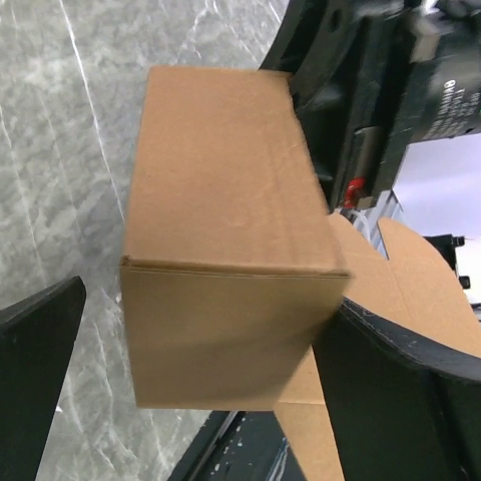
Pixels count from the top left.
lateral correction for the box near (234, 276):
Right
